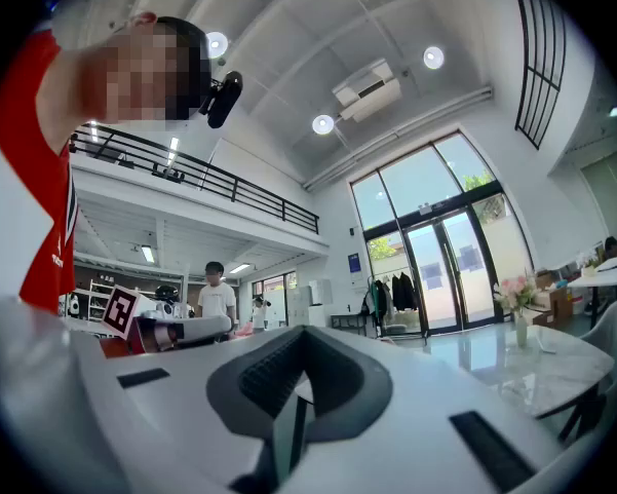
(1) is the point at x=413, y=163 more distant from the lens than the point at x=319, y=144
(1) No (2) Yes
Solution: 1
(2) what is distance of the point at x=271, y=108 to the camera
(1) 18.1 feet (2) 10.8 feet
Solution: 2
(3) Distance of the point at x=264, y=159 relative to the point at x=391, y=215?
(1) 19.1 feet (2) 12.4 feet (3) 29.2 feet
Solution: 2
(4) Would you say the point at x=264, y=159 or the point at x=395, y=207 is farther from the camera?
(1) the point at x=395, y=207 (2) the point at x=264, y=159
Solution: 2
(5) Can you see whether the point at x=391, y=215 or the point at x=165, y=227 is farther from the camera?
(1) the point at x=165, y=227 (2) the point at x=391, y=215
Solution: 2
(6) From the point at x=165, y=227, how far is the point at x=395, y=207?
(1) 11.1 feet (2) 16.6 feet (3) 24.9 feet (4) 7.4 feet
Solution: 2
